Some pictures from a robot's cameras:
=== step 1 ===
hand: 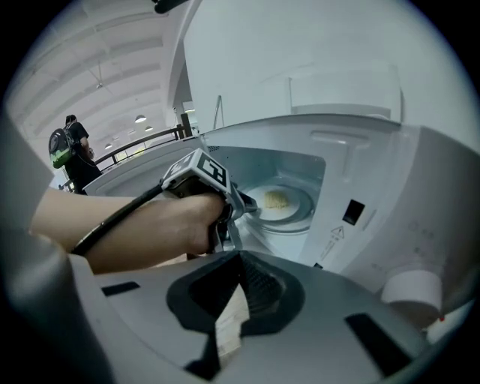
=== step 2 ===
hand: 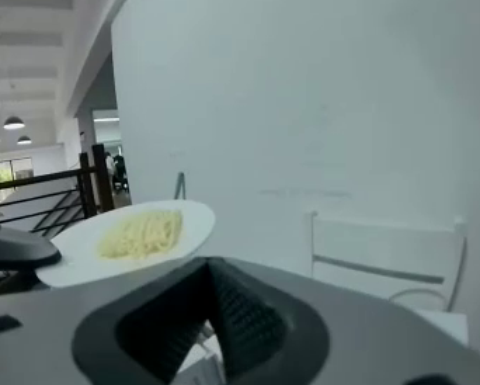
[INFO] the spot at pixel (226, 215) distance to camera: 772 millimetres
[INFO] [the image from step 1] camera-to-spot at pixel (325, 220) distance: 90 millimetres
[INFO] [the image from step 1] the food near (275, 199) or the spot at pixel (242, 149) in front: the food near (275, 199)
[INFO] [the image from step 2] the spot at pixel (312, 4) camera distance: 398 millimetres
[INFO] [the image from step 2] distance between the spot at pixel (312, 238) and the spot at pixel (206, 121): 511 millimetres
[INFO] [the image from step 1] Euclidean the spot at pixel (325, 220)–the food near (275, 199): 206 millimetres
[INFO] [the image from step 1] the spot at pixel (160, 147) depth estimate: 225 millimetres
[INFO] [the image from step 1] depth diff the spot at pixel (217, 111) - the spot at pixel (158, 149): 515 millimetres
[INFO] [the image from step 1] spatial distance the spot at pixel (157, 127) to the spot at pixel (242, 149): 5978 millimetres
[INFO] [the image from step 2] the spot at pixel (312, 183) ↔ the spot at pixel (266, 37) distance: 431 millimetres
